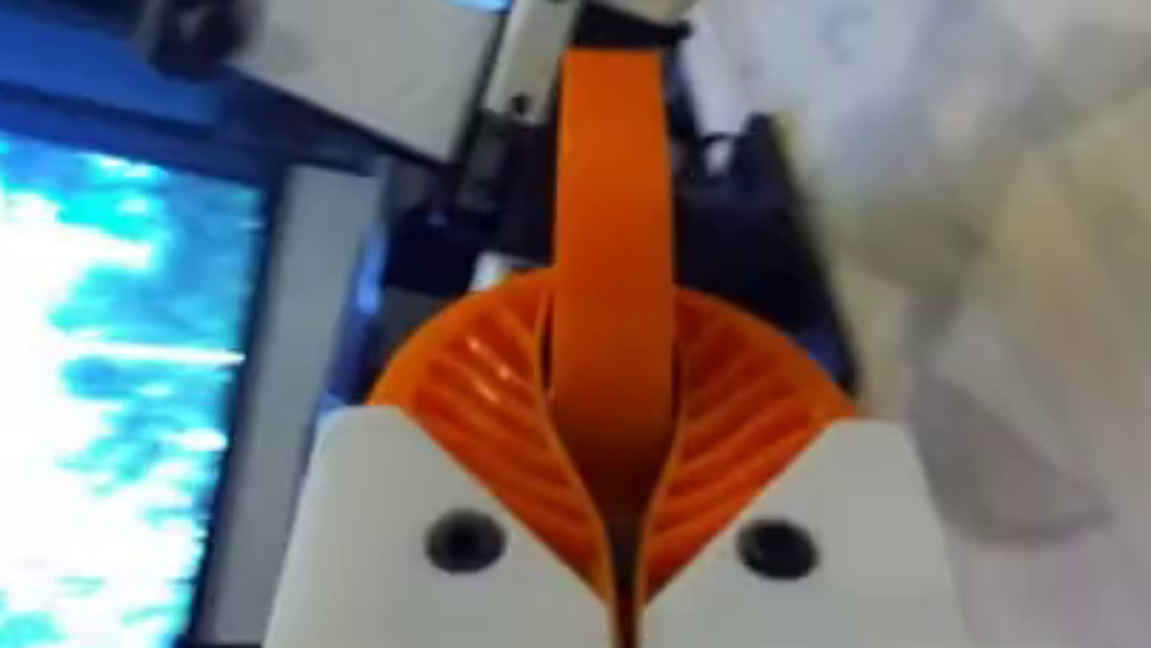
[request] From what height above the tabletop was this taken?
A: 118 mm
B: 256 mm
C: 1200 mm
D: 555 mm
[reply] B
